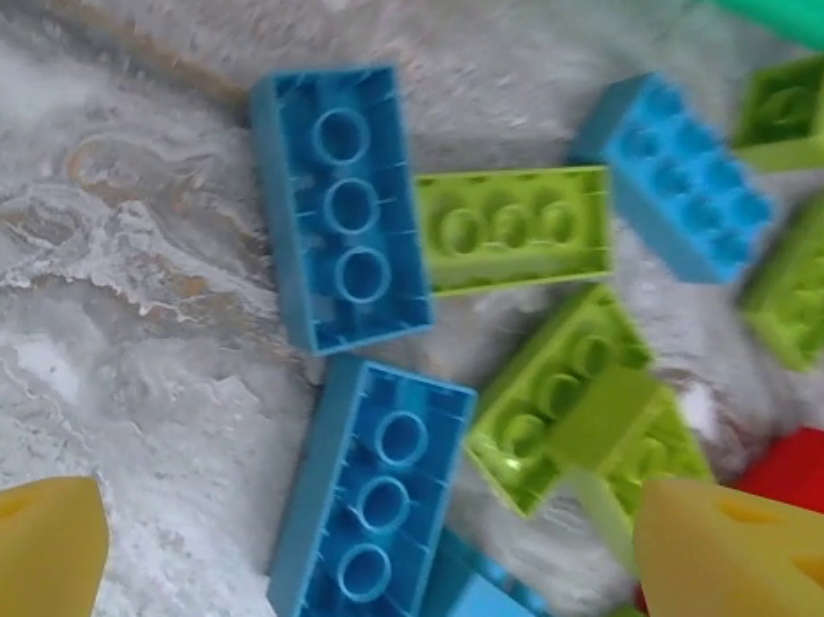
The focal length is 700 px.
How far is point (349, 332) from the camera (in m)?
0.162
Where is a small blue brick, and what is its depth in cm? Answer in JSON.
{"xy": [688, 195], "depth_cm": 20.1}
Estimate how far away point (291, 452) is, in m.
0.178
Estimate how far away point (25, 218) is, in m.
0.154
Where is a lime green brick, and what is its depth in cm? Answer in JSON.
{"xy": [498, 227], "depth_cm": 18.7}
